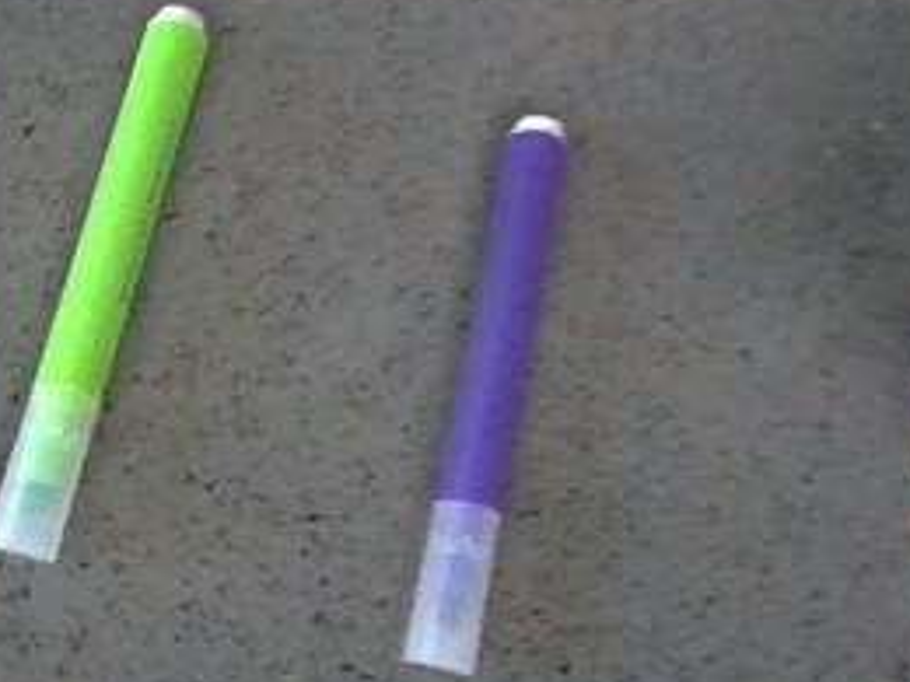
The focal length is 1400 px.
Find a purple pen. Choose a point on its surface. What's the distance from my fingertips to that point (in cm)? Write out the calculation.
Where the fingertips would meet: at (517, 430), depth: about 10.2 cm
Purple pen: at (519, 246), depth: about 33.8 cm
Forward = object depth - fingertip depth = 33.8 - 10.2 = 23.6 cm
Right of the fingertips: about 2.1 cm
Down from the fingertips: about 0.5 cm
Total distance = sqrt(forward^2 + right^2 + down^2) = sqrt(23.6^2 + 2.1^2 + 0.5^2) = 23.7 cm
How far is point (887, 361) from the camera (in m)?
0.355
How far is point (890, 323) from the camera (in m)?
0.359
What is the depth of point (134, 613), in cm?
29.8
